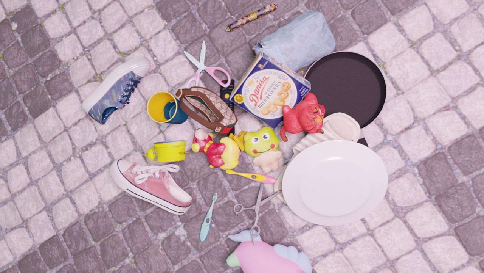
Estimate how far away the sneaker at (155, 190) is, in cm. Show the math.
Opposite edges: (110, 165), (191, 201)
Actual span across the line of sight ~ 23.2 cm
Span in the image = sqrt((191 - 110)**2 + (201 - 165)**2) = 89 px
Focal length ~ 350 px
Distance = focal length * actual span / span in the image = 350 * 23.2 / 89 = 91.2 cm
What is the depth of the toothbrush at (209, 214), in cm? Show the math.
Opposite edges: (215, 192), (201, 241)
Actual span across the line of sight ~ 13.4 cm
Span in the image = sqrt((215 - 201)**2 + (241 - 192)**2) = 51 px
Distance = focal length * actual span / span in the image = 350 * 13.4 / 51 = 92.0 cm
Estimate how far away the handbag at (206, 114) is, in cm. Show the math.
Opposite edges: (178, 89), (231, 129)
Actual span across the line of sight ~ 16.6 cm
Span in the image = sqrt((231 - 178)**2 + (129 - 89)**2) = 66 px
Distance = focal length * actual span / span in the image = 350 * 16.6 / 66 = 88.0 cm
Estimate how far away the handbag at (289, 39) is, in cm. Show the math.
Opposite edges: (255, 54), (324, 16)
Actual span across the line of sight ~ 19.4 cm
Span in the image = sqrt((324 - 255)**2 + (54 - 16)**2) = 79 px
Distance = focal length * actual span / span in the image = 350 * 19.4 / 79 = 85.9 cm
